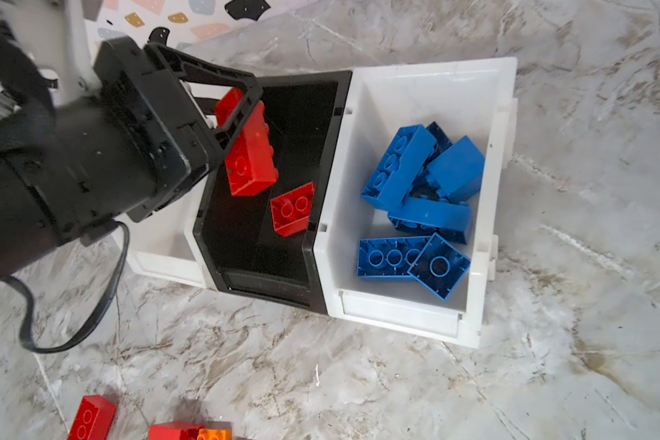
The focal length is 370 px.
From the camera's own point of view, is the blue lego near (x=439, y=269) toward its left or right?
Right.
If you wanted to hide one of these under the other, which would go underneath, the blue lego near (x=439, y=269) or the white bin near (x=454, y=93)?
The blue lego.
